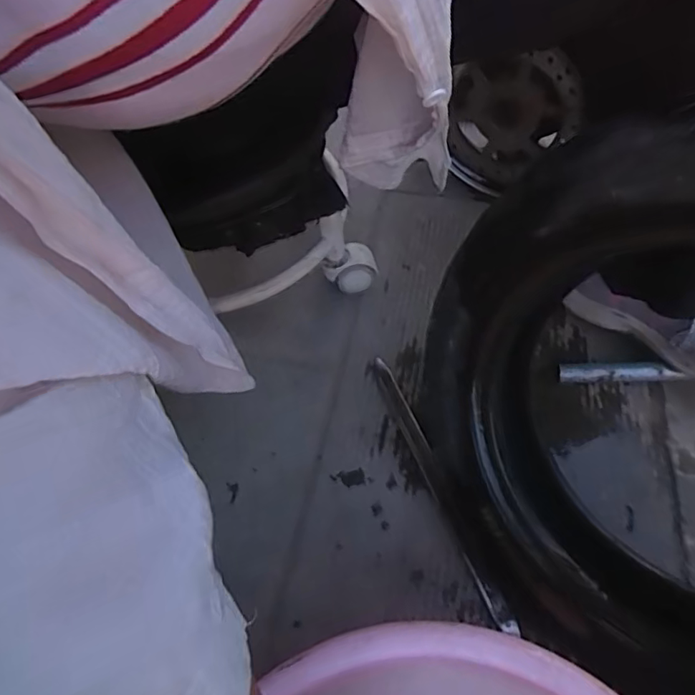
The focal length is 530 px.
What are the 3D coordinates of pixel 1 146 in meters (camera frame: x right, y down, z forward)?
(-0.095, -0.055, 0.147)

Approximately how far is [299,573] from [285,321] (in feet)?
0.922

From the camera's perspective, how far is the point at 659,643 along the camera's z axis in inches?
14.76

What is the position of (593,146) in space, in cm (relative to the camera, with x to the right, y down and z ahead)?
(13.3, -10.9, 28.8)

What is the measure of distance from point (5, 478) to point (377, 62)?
1.048 feet

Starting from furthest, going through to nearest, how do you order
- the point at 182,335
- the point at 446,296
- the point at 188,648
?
the point at 446,296 > the point at 182,335 > the point at 188,648

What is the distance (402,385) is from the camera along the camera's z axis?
1.894 feet

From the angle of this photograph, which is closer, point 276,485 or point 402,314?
point 276,485

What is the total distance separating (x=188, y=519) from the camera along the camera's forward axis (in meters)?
0.233

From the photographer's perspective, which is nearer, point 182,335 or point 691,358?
point 182,335

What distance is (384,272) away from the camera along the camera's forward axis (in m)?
0.667

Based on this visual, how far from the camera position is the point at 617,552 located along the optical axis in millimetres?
407

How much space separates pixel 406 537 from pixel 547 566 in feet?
0.437

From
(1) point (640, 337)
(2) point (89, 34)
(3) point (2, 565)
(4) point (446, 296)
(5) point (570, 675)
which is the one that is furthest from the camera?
(1) point (640, 337)

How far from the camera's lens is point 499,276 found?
13.91 inches

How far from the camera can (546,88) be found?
560 mm

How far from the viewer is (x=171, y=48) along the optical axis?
0.179 m

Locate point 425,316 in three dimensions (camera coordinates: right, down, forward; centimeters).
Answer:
(9.3, -3.7, 63.8)

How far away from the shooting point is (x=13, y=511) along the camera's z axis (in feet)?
0.615

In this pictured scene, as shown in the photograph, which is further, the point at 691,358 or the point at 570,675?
the point at 691,358

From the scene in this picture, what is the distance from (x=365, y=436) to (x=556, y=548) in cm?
21.3

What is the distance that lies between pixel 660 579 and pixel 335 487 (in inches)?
10.84

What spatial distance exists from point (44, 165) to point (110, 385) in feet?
0.297
